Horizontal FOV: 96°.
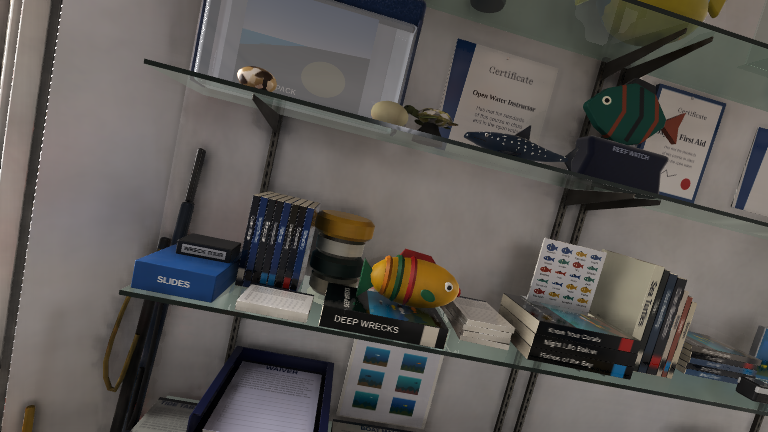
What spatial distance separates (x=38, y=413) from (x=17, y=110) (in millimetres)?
648

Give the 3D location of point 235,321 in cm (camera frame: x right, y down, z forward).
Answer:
(-37.5, 26.7, 87.5)

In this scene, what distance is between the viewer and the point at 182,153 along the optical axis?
82.6cm

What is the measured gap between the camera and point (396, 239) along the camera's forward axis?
899 millimetres

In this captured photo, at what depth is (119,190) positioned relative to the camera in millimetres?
769

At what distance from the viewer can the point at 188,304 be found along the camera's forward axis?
1.915ft

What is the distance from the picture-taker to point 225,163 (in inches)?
32.98

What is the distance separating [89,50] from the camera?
0.683 metres

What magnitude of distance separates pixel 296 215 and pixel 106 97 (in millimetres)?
468

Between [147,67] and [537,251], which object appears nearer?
[147,67]

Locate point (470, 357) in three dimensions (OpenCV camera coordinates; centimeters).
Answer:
(16.0, 26.3, 64.2)

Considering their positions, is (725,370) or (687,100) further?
(687,100)

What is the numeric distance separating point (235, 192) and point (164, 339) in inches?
16.43

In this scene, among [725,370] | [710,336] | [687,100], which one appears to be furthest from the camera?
[710,336]

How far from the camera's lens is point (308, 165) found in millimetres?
856

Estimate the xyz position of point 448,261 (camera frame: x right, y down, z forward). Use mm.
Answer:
(171, 121, 918)

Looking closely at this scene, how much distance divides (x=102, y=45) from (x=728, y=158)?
1.549 m

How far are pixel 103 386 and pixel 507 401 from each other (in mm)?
1040

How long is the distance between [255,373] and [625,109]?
3.412 feet

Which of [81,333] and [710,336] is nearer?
[81,333]

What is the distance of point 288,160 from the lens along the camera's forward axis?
85.0 centimetres

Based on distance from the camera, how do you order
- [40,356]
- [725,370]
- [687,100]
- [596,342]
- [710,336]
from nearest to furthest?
[596,342]
[40,356]
[725,370]
[687,100]
[710,336]

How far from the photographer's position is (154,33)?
74.6 cm
